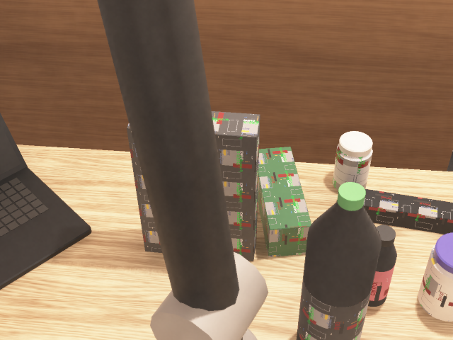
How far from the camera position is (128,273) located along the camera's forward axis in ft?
3.382

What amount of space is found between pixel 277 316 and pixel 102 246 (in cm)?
31.7

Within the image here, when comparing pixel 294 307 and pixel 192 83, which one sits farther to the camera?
pixel 294 307

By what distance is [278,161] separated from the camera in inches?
44.20

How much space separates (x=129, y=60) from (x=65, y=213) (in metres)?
0.627

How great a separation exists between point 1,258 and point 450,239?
69.5 centimetres

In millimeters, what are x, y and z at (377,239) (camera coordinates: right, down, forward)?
(177, 81, 756)

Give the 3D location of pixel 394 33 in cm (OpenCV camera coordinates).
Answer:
(35.3, -28.6, 135.1)

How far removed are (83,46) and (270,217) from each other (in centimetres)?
68.2

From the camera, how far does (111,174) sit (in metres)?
1.204

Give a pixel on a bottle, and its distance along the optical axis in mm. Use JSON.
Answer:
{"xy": [339, 269], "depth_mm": 745}

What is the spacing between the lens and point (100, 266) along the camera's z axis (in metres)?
1.042

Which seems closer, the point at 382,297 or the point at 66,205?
the point at 382,297

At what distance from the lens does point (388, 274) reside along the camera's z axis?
36.63 inches

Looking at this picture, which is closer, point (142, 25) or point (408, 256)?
point (142, 25)

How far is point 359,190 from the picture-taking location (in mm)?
720

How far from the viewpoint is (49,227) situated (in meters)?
1.092

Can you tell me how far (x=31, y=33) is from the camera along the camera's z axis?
1.449 metres
